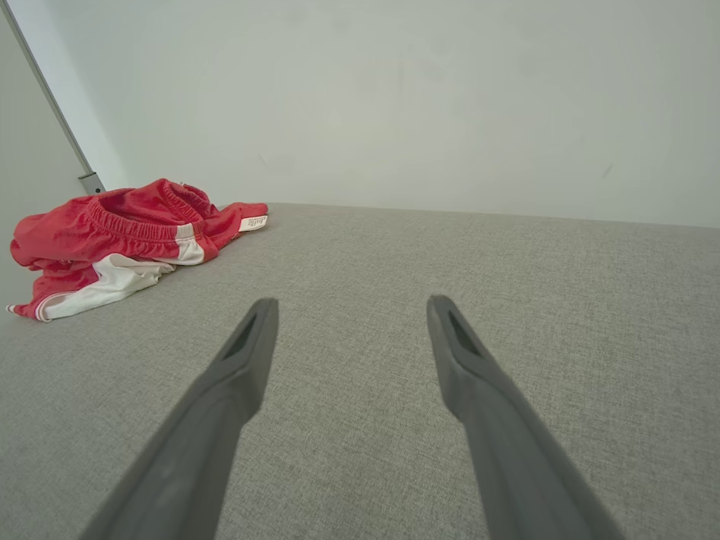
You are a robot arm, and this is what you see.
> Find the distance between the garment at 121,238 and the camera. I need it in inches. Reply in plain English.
The depth is 14 in.
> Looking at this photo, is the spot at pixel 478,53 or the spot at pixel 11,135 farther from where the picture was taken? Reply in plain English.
I'd go with the spot at pixel 11,135.
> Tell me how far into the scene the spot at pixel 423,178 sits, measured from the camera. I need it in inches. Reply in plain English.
23 in from the camera.
